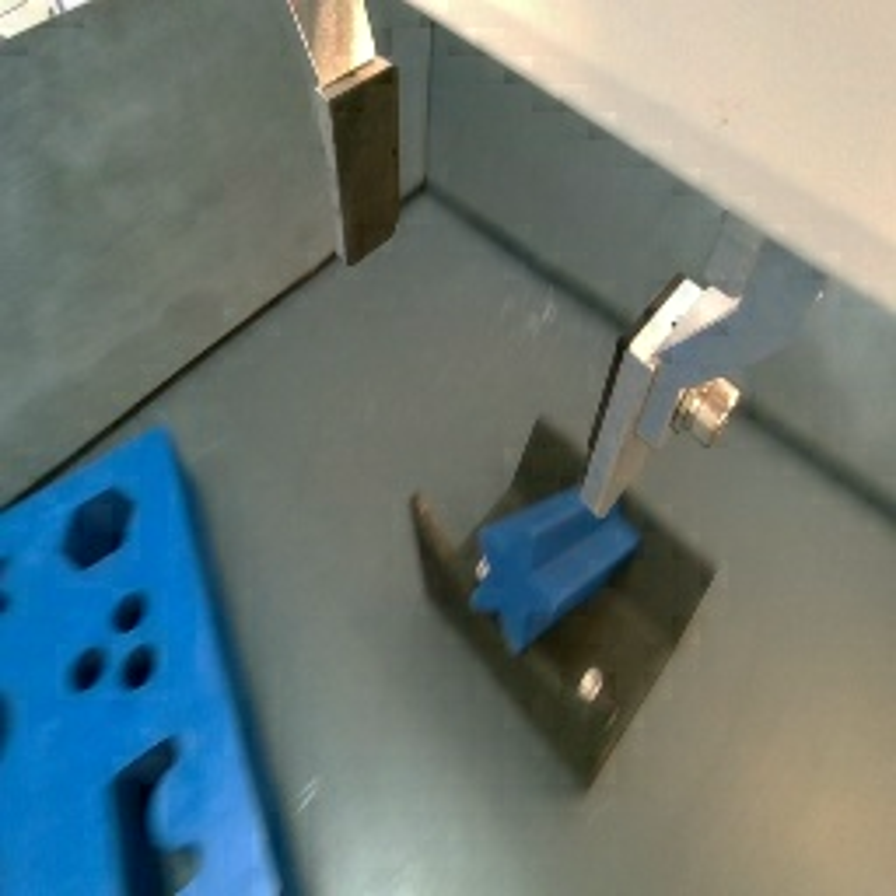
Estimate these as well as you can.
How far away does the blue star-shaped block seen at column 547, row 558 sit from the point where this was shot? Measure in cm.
approx. 24.4 centimeters
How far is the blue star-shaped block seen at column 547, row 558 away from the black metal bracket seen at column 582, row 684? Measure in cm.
approx. 7.3 centimeters
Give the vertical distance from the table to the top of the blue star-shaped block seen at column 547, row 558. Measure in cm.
approx. 9.5 centimeters
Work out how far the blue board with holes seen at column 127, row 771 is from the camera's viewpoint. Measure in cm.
approx. 24.9 centimeters
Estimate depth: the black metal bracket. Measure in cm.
approx. 28.4 centimeters
